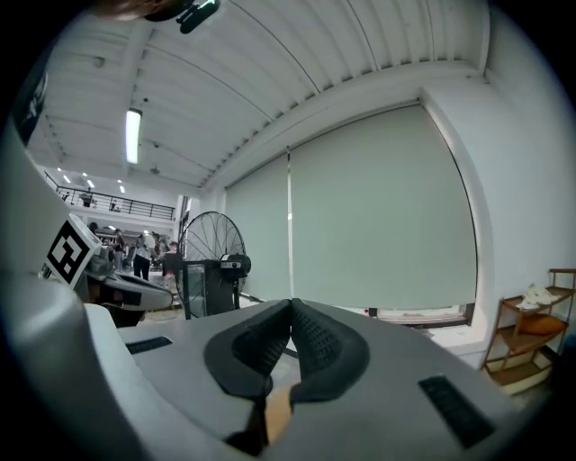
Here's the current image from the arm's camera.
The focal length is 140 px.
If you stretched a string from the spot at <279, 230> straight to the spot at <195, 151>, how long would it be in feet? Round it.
7

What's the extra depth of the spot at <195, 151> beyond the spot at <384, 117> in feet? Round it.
3

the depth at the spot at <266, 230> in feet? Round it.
6

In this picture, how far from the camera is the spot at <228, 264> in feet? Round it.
3

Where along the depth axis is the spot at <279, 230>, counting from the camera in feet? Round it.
6

